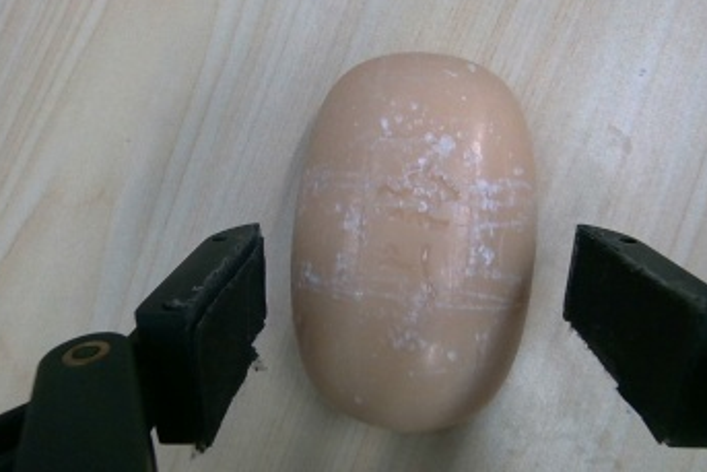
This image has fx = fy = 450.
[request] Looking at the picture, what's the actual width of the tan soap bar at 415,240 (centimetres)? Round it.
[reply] 6
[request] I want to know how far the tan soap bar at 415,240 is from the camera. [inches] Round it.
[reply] 4
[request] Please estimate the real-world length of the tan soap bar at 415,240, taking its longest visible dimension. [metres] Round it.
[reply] 0.09
